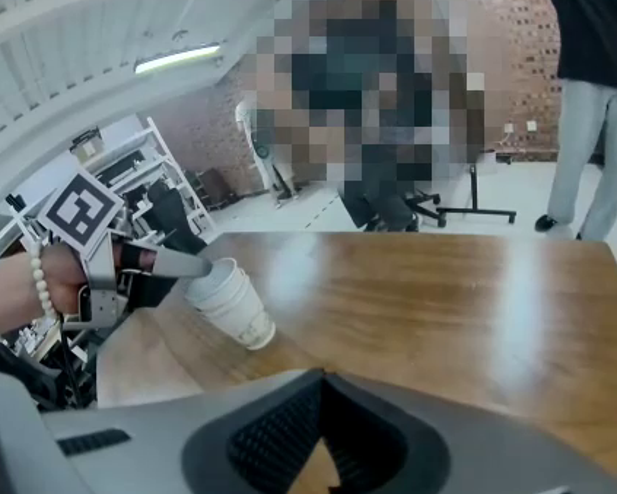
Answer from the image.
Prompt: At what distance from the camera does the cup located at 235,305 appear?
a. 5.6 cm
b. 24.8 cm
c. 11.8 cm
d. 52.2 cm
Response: b.

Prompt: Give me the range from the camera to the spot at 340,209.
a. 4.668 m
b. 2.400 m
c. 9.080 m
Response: b.

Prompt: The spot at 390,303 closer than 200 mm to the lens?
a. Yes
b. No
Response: b.

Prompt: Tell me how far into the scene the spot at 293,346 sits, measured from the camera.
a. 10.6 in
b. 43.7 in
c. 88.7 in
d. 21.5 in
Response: a.

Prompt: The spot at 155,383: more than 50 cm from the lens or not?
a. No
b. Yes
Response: a.

